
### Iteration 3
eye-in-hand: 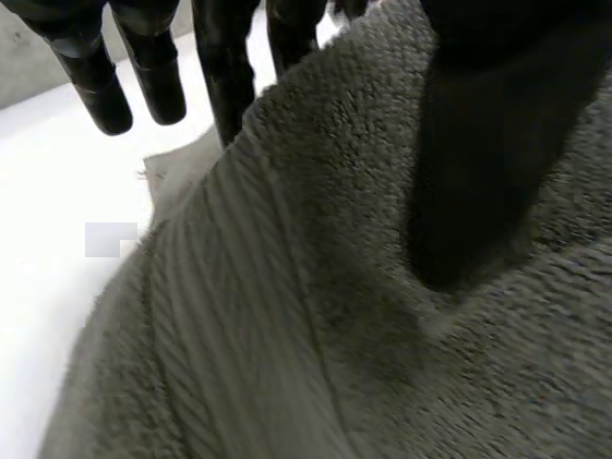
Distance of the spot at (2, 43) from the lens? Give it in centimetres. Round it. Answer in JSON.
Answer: {"result_cm": 57}

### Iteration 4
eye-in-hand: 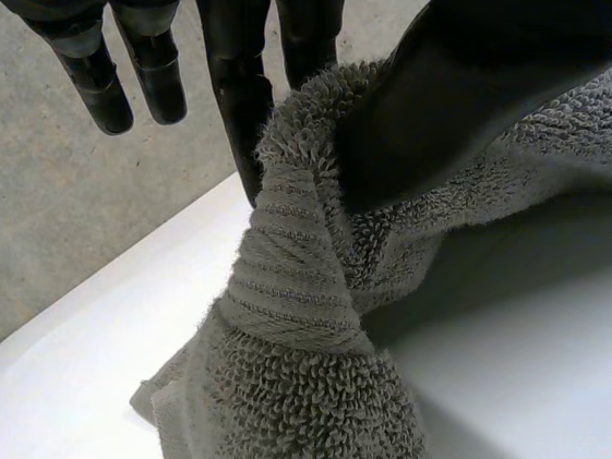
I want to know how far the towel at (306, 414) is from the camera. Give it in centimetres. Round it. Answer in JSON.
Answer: {"result_cm": 9}
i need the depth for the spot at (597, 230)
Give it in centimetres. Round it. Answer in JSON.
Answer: {"result_cm": 17}
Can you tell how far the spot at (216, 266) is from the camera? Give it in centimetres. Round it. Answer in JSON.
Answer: {"result_cm": 44}

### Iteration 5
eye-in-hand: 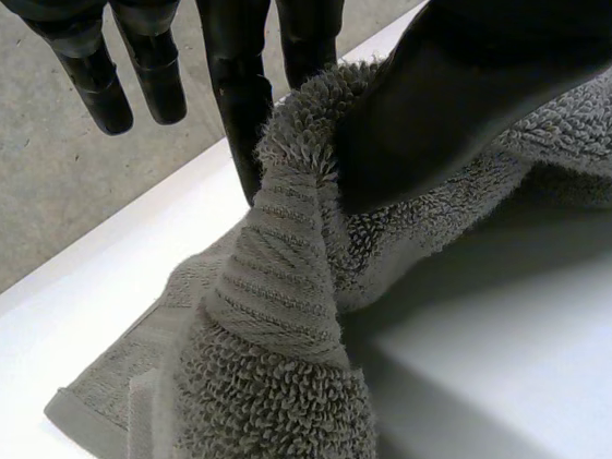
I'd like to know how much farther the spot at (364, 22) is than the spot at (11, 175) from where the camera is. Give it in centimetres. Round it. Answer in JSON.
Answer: {"result_cm": 25}
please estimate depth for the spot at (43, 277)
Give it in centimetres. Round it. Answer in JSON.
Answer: {"result_cm": 58}
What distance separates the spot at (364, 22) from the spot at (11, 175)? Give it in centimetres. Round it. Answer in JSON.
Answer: {"result_cm": 67}

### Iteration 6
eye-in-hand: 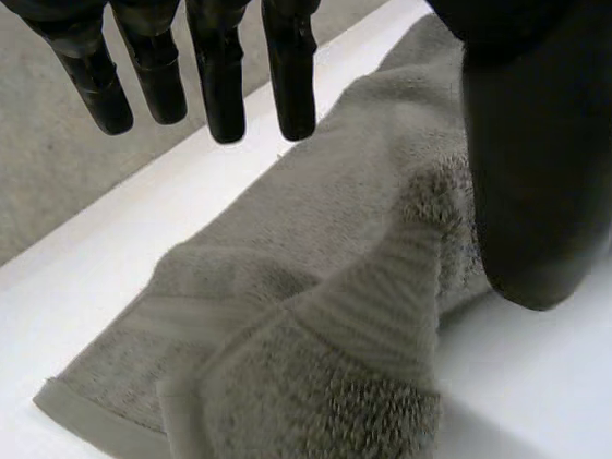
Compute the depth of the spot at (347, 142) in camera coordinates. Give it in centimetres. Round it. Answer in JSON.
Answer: {"result_cm": 37}
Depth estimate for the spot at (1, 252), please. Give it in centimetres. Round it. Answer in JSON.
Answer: {"result_cm": 61}

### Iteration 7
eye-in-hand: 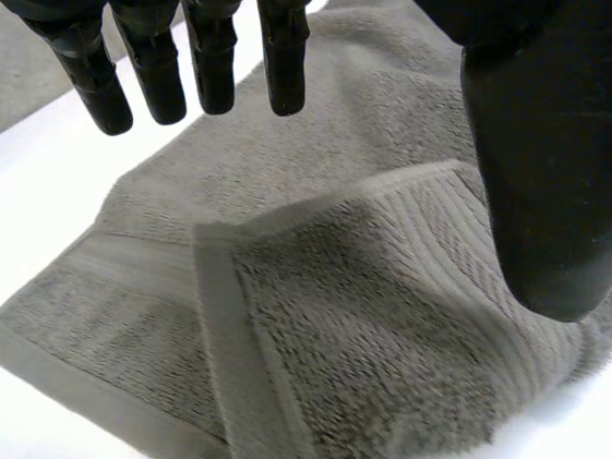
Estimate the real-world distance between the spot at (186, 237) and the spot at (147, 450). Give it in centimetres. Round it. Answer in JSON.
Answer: {"result_cm": 12}
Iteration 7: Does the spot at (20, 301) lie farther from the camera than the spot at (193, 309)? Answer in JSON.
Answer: {"result": true}
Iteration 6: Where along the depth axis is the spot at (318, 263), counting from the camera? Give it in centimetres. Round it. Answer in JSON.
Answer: {"result_cm": 26}
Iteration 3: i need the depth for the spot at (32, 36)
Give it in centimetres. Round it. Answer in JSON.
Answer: {"result_cm": 60}
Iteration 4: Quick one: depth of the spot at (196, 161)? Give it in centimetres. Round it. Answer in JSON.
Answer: {"result_cm": 71}
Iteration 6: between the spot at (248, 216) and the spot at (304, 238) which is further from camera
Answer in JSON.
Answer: {"result": "spot at (248, 216)"}
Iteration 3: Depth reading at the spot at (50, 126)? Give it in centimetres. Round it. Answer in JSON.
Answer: {"result_cm": 50}
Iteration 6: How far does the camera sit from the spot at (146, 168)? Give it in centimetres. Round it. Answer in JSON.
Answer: {"result_cm": 68}
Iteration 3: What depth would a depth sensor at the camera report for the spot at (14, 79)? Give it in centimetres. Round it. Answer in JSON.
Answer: {"result_cm": 59}
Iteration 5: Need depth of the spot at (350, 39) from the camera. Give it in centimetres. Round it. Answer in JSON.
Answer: {"result_cm": 84}
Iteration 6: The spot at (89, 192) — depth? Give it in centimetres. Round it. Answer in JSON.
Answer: {"result_cm": 66}
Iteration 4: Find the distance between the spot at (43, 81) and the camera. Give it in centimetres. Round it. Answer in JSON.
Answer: {"result_cm": 59}
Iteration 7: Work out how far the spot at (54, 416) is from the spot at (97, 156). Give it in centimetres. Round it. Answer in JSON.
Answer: {"result_cm": 30}
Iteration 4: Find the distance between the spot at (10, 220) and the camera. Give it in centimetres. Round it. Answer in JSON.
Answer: {"result_cm": 60}
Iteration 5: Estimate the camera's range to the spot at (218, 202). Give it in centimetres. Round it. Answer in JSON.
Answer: {"result_cm": 51}
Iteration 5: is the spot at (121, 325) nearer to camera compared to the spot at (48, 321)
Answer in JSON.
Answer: {"result": true}
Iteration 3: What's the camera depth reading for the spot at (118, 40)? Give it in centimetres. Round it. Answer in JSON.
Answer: {"result_cm": 70}
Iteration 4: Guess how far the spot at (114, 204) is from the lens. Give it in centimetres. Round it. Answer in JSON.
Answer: {"result_cm": 66}
